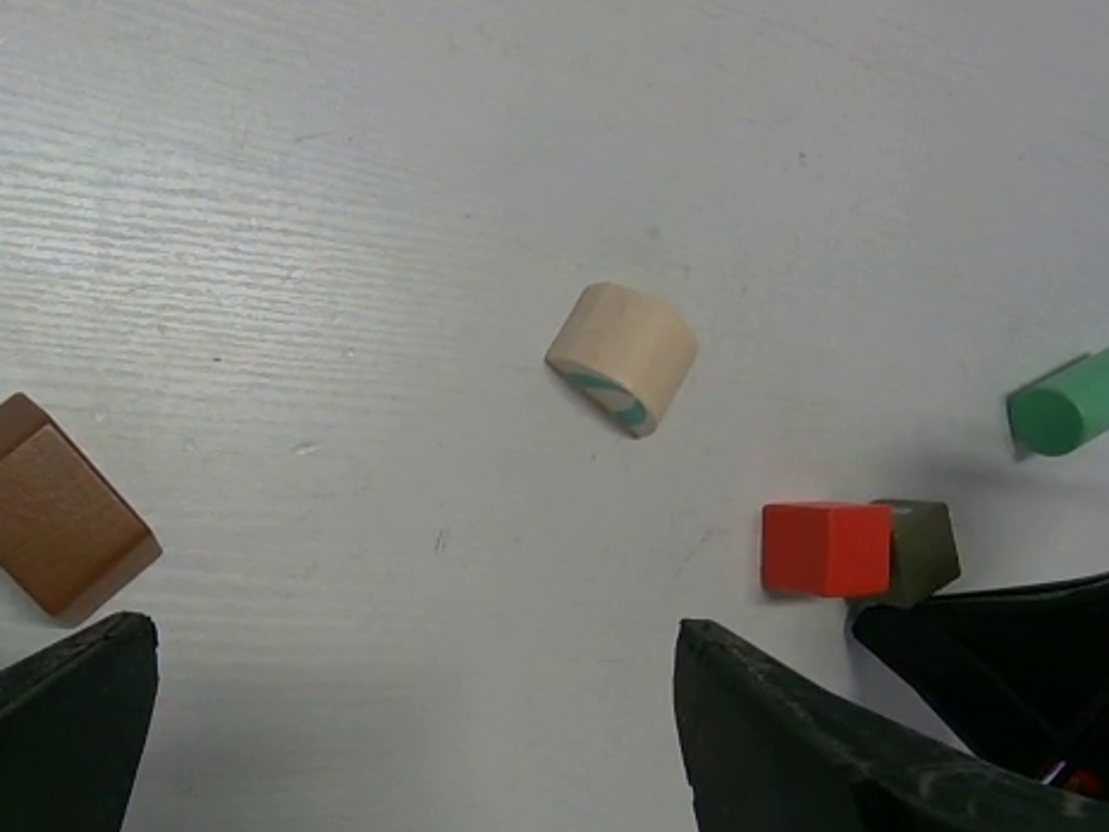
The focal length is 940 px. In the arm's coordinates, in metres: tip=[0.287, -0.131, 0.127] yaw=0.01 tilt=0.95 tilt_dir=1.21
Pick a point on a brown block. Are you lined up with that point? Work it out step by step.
Brown block: pixel (13, 476)
Where the gripper would land, going straight down: (232, 584)
Error right in the picture ≈ -0.055 m
Error up in the picture ≈ 0.028 m
Picture right, in the arm's axes = (cos(yaw), sin(yaw)) = (cos(0.01), sin(0.01)) = (1.000, 0.010)
Picture up, in the arm's axes = (-sin(yaw), cos(yaw)) = (-0.010, 1.000)
Move = error right * picture right + error up * picture up = -0.055 * (1.000, 0.010) + 0.028 * (-0.010, 1.000) = (-0.055, 0.027) m
New position = tip + move = (0.287, -0.131) + (-0.055, 0.027) = (0.232, -0.104) m
Length of the move = sqrt((-0.055)^2 + 0.027^2) = 0.061 m
Lined up (within 0.02 m)? 0.061 >= 0.02, so no
